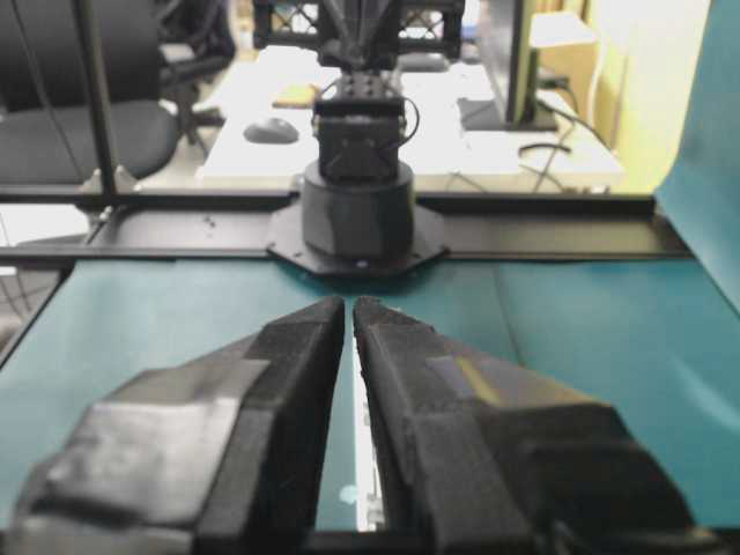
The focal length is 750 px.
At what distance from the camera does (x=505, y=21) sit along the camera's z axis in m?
1.158

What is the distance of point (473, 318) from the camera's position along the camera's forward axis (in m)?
0.725

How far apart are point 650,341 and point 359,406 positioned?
0.937 feet

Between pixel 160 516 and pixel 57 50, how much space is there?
2.078 meters

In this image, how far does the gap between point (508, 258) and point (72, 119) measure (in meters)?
1.518

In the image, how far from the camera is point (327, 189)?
0.716 meters

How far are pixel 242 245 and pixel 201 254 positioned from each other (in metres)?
0.049

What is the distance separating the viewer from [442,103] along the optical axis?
139.7cm

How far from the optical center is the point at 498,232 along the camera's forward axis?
2.871ft

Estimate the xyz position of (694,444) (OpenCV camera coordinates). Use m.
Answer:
(0.249, 0.118, 0.568)

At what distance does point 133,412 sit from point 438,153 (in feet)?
3.671

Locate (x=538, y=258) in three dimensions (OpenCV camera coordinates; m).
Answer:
(0.189, -0.034, 0.823)

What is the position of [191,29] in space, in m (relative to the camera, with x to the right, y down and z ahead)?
(-0.597, -0.890, 2.576)

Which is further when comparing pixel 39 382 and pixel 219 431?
pixel 39 382

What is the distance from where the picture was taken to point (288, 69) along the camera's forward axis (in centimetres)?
160.5

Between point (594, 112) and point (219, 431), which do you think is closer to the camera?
point (219, 431)

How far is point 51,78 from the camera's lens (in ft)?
6.313

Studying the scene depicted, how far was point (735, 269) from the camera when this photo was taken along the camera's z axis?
727 millimetres

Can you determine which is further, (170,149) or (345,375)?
(170,149)

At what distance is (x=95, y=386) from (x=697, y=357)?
52.1cm

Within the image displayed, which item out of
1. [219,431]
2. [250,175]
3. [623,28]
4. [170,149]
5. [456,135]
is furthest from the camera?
[623,28]

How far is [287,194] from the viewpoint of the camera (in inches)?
36.49

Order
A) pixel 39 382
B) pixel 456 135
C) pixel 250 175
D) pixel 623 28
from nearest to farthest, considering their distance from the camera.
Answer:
pixel 39 382
pixel 250 175
pixel 456 135
pixel 623 28
